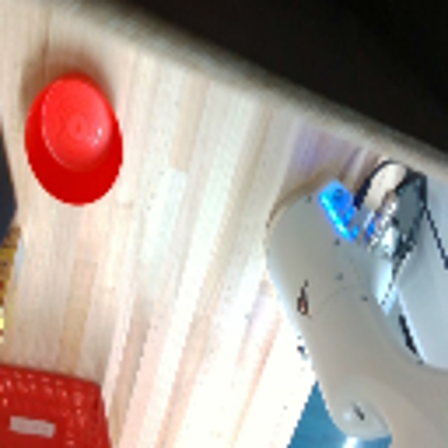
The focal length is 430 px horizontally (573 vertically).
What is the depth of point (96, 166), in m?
0.593
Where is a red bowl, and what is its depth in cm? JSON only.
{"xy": [75, 138], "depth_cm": 58.6}
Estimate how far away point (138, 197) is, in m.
0.634
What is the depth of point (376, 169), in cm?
67.0
